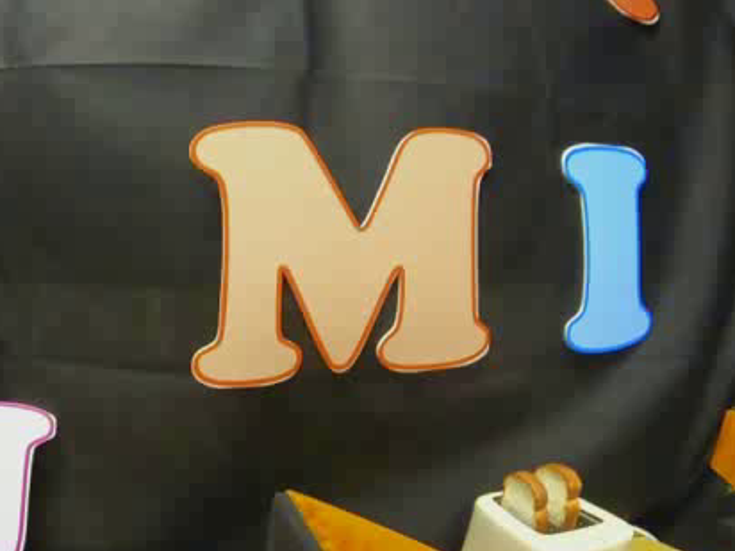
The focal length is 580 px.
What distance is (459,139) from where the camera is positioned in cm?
64.9

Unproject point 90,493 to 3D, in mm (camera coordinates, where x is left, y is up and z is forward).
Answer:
(281, -281, 533)

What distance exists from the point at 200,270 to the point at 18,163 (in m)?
0.23

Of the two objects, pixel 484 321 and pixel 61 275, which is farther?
pixel 484 321

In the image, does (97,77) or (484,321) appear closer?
(97,77)

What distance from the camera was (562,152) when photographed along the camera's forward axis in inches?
28.03

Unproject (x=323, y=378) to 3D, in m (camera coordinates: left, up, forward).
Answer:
(0.043, -0.125, 0.606)

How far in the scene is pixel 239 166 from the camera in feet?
1.85

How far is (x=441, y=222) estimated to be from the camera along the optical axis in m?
0.63

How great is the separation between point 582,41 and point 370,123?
387 mm

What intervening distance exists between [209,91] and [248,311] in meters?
0.27

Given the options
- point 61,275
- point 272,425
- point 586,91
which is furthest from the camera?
point 586,91

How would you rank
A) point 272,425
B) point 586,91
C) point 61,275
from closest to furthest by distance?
point 61,275 < point 272,425 < point 586,91

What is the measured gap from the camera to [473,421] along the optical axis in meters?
0.66

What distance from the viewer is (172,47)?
1.814 ft

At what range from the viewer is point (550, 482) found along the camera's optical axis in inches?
20.86

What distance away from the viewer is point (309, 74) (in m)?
0.61

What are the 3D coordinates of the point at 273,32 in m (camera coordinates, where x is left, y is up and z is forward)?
(0.088, 0.313, 0.597)

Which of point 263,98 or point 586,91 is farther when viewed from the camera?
point 586,91

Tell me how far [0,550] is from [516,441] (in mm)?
615

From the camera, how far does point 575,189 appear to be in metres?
0.71

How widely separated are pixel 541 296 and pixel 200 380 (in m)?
0.42

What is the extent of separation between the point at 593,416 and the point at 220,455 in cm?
48.3
